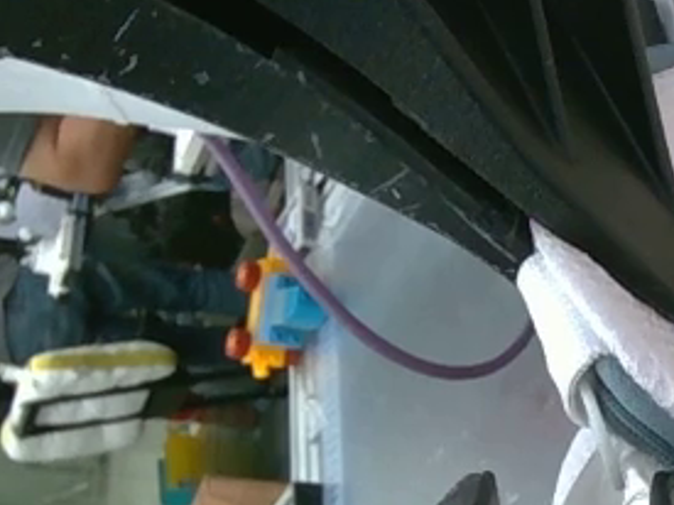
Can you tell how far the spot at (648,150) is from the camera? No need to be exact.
0.17 metres
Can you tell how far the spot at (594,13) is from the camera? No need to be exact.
0.18 metres
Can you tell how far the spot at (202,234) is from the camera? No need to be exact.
3.43 metres
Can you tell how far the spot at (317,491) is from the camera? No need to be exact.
0.88 metres
